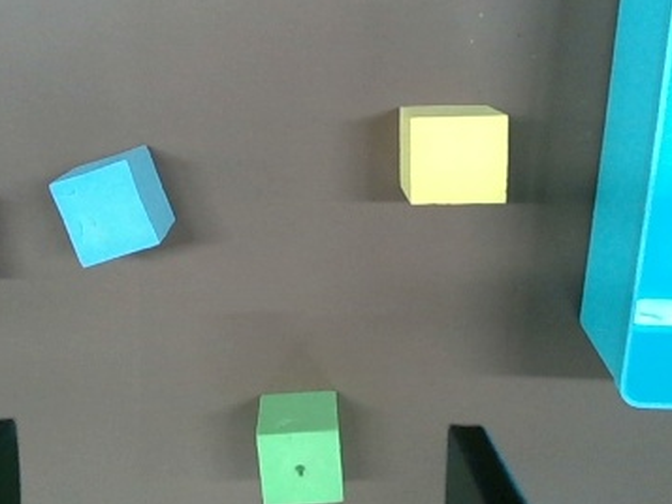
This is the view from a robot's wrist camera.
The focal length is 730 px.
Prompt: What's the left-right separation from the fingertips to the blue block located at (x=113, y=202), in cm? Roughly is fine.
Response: In the left-right direction, the blue block located at (x=113, y=202) is displaced from the claw by 10 cm to the left.

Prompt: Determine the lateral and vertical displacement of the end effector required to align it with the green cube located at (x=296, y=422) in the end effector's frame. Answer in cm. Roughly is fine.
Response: Aligning the claw with the green cube located at (x=296, y=422) in the end effector's frame takes 2 cm to the right and 17 cm down.

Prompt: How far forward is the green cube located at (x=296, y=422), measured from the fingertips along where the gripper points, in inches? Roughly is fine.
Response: Along the tool axis, the green cube located at (x=296, y=422) sits beyond the tool tip by 14 in.

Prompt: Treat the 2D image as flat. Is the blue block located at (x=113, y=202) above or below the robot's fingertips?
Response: In the 2D image, the blue block located at (x=113, y=202) is above the robot's fingertips.

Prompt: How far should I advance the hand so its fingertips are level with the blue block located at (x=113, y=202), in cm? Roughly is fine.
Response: Depth-wise, along the approach, the blue block located at (x=113, y=202) lies in front of the fingers by 33 cm.

